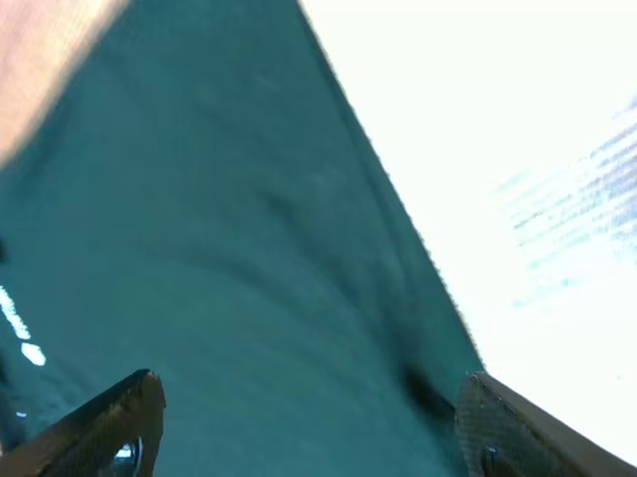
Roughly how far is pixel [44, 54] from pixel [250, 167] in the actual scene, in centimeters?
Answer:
~18.5 centimeters
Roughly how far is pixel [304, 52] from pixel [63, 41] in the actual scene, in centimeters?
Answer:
~18.6 centimeters
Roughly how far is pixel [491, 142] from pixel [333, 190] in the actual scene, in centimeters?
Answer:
~7.9 centimeters
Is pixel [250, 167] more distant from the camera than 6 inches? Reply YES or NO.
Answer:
YES
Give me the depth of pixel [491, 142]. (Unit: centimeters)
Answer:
~18.2 centimeters
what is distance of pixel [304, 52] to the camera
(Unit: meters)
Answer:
~0.207 meters
